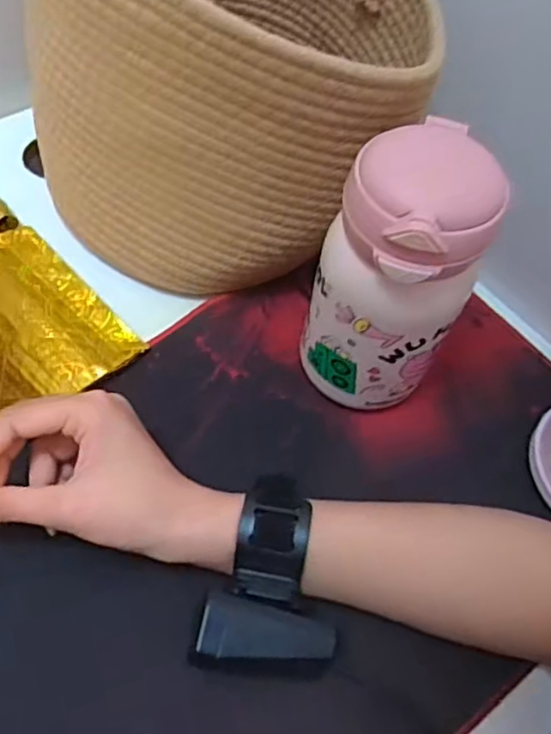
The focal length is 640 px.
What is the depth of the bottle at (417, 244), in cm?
36.7
